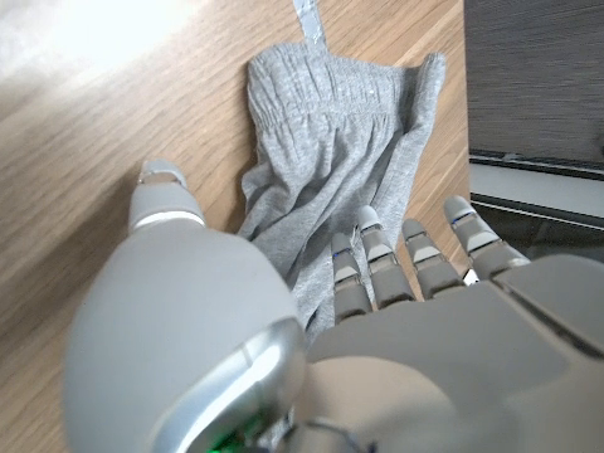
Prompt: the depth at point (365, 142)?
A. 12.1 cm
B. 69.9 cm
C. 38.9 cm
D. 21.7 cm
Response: D

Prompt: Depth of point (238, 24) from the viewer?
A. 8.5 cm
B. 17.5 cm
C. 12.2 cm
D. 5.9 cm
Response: B

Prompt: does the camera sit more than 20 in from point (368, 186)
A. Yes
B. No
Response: B

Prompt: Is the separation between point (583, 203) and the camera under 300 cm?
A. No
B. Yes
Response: B

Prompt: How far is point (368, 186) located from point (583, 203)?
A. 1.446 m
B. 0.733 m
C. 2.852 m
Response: A

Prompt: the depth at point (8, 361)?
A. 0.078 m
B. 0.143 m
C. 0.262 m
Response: B

